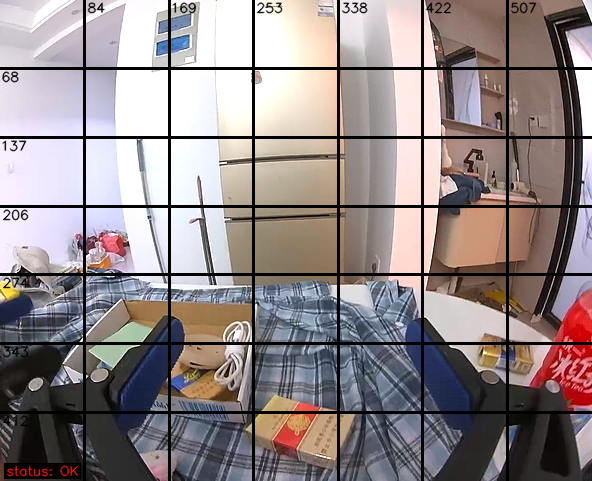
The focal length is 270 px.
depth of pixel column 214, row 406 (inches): 8.4
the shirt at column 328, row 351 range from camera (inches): 12.8
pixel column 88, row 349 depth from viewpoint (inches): 10.5
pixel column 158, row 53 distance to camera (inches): 50.5
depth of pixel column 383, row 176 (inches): 52.1
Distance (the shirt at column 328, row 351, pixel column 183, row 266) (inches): 66.1
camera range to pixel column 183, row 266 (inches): 69.9
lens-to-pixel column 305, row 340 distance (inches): 14.4
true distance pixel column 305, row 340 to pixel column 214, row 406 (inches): 7.0
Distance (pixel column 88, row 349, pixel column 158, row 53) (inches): 72.9
